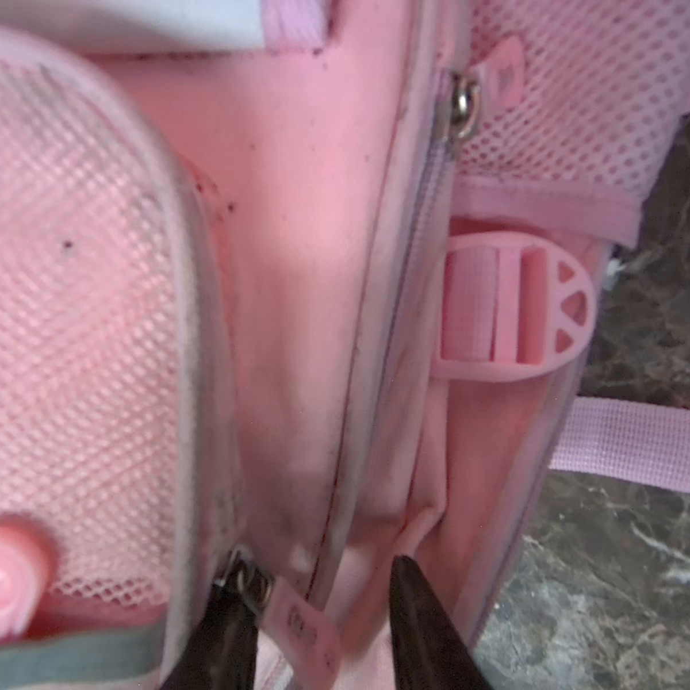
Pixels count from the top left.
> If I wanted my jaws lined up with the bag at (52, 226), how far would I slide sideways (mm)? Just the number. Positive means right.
-39
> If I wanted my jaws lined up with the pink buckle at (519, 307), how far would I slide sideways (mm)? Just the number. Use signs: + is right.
+45
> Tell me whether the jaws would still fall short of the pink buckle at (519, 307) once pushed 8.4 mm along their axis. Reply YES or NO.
YES
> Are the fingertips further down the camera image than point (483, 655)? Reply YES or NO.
NO
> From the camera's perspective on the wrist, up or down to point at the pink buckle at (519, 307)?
up
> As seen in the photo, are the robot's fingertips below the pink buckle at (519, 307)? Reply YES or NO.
YES
